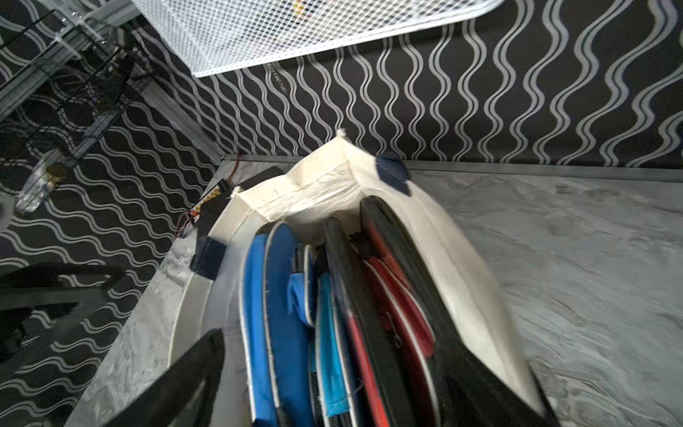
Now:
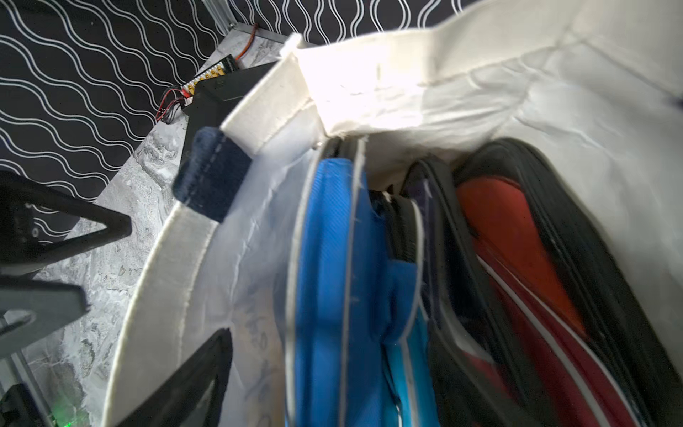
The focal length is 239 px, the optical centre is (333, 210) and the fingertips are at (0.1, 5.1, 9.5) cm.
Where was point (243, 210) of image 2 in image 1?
[227, 273]
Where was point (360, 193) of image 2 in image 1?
[270, 247]
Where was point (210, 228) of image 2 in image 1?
[209, 284]
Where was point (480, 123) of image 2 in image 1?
[348, 194]
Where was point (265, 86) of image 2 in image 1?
[225, 212]
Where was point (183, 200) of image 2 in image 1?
[194, 270]
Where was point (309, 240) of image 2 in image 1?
[249, 275]
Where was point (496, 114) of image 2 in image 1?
[351, 188]
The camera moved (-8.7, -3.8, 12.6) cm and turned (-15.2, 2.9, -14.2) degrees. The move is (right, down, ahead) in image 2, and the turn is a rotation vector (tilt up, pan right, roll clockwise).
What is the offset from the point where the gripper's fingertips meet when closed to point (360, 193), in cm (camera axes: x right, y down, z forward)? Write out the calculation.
In image 1: (270, 247)
Lens distortion: small
Corrected for the turn = (270, 247) rotated by (15.2, -2.9, 14.2) degrees = (257, 165)
Disparity in x = 257 - 360 = -103 px
Pixels from centre = 257 - 333 = -76 px
Depth = (focal length * move right - pixels from centre * move ahead) / disparity = (239 * (-8.7) - (-76) * 12.6) / (-103) = (-2079.3 - (-957.6)) / (-103) = -1121.7 / (-103) = 10.9 cm
Right of the camera = (x - centre x) * depth / focal length = (360 - 333) * 10.9 / 239 = 1.2 cm
Down from the camera = (y - centre y) * depth / focal length = (193 - 210) * 10.9 / 239 = -0.8 cm
From the fingertips = (right, down, depth) - fingertips = (1.2, -0.8, 10.9) - (0.1, 5.1, 9.5) = (1.1, -5.9, 1.4) cm
Would closing now pinch that exact spot? no
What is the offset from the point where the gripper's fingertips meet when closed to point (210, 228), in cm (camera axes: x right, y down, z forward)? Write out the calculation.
In image 1: (209, 284)
Lens distortion: small, but non-square pixels can throw off triangulation
Estimated depth: about 12.5 cm
Right of the camera = (x - centre x) * depth / focal length = (210 - 333) * 12.5 / 239 = -6.4 cm
Down from the camera = (y - centre y) * depth / focal length = (228 - 210) * 12.5 / 239 = 0.9 cm
From the fingertips = (right, down, depth) - fingertips = (-6.4, 0.9, 12.5) - (0.1, 5.1, 9.5) = (-6.5, -4.2, 3.0) cm
Would closing now pinch that exact spot? no
